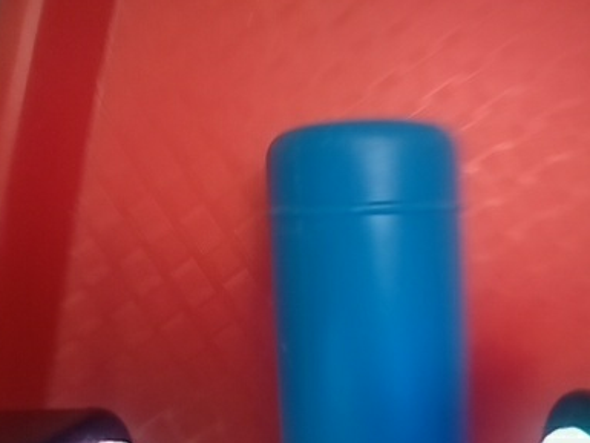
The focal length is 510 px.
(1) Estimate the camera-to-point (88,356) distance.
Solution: 11.7 centimeters
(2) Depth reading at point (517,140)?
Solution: 11.0 centimeters
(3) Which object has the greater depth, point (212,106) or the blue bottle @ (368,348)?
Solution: point (212,106)
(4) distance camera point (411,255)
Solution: 8.7 centimeters
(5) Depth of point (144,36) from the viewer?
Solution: 11.7 centimeters
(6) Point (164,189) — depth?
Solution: 11.6 centimeters
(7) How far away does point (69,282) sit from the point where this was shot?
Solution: 11.8 centimeters
